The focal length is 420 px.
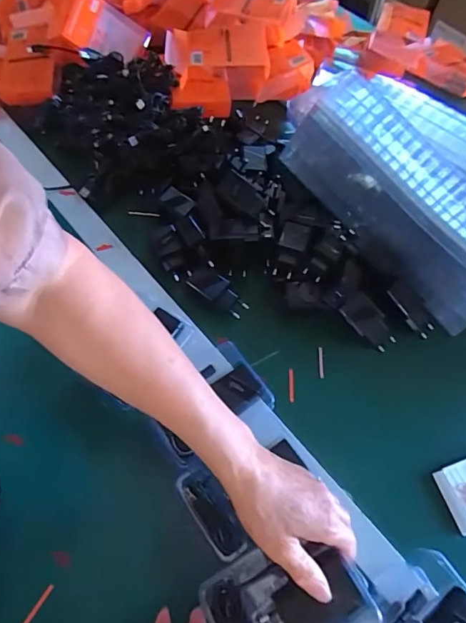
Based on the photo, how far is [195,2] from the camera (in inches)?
32.95

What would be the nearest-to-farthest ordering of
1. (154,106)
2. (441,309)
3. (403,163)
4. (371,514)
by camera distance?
1. (371,514)
2. (403,163)
3. (441,309)
4. (154,106)

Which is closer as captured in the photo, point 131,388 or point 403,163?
point 131,388

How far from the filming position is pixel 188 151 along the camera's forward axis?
0.601 meters

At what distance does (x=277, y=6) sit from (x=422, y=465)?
78.3 cm

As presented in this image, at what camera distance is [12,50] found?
2.196 ft

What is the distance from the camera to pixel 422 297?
0.567 m

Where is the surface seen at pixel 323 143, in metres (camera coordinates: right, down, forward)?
(0.114, -0.212, 0.531)

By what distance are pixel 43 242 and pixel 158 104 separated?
464 millimetres

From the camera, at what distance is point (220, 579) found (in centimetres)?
36.1

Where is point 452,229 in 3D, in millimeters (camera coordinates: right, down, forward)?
(248, -93, 486)

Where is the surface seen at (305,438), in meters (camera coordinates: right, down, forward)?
(0.081, 0.141, 0.483)

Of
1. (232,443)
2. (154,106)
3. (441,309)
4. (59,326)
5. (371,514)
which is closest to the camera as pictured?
(59,326)

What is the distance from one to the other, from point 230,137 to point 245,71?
0.110 metres

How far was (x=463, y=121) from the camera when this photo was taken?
0.551 m

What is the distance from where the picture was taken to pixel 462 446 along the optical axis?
19.50 inches

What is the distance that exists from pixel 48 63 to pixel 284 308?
546mm

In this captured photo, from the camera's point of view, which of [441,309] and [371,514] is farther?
[441,309]

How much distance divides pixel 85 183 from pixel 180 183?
13.6cm

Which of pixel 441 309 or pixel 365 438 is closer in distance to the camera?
pixel 365 438

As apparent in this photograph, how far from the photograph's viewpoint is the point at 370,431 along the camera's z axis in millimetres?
501

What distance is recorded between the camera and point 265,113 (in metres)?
0.737

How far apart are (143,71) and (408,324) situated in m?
0.553
